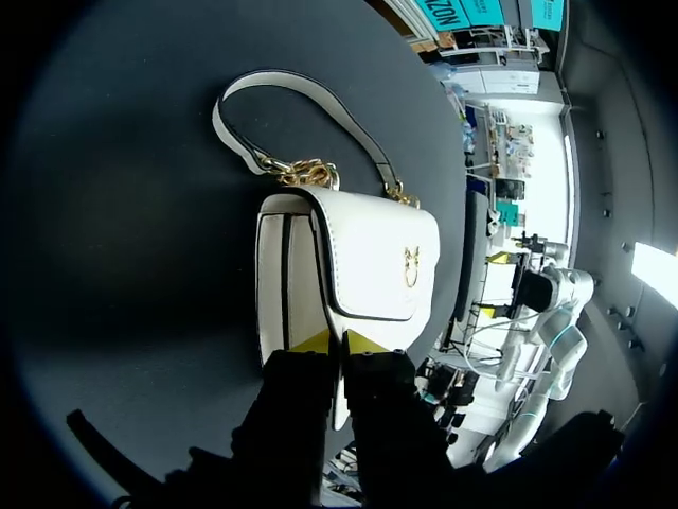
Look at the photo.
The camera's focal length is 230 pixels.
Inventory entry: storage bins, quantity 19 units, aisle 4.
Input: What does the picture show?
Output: A gripper with yellow-tipped fingers is at the edge of a white handbag on a dark table, with a robot arm and a cluttered workspace in the background.
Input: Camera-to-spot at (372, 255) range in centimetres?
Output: Its depth is about 12.2cm.
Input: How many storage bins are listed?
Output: The entry lists 19 units of storage bins.
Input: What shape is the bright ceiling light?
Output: Rectangular
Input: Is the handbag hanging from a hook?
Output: No, it's on the table.
